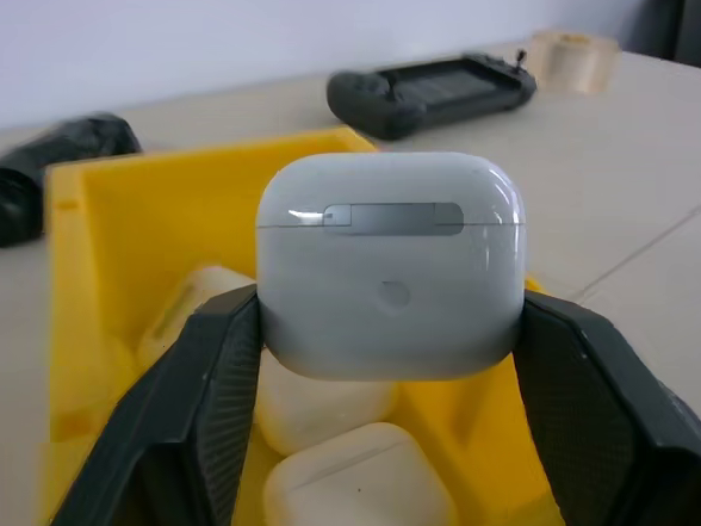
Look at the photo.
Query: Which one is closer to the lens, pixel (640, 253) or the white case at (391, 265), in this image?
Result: The white case at (391, 265).
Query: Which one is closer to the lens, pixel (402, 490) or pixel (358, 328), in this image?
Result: Pixel (358, 328).
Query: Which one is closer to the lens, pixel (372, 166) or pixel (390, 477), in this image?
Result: Pixel (372, 166).
